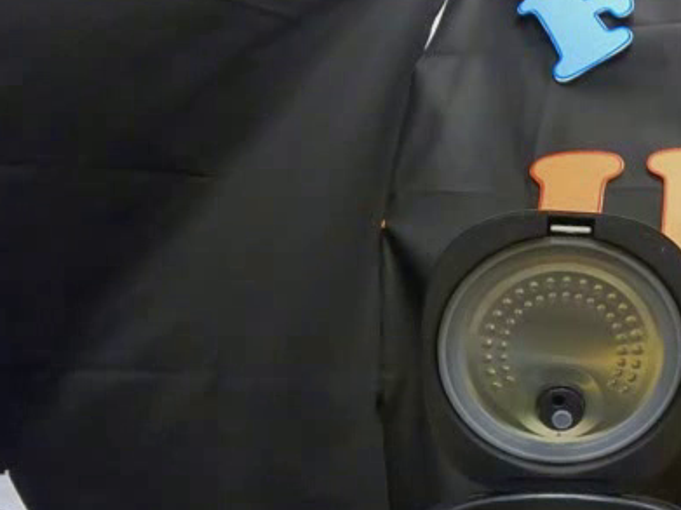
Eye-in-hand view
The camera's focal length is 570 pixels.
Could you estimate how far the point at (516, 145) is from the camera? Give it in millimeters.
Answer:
883 millimeters
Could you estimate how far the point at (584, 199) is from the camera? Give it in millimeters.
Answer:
758 millimeters
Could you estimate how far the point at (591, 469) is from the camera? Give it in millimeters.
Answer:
360 millimeters
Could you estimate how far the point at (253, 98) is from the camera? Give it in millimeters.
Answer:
942 millimeters
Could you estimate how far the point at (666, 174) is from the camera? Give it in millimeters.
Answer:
681 millimeters
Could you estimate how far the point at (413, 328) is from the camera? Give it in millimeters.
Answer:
898 millimeters
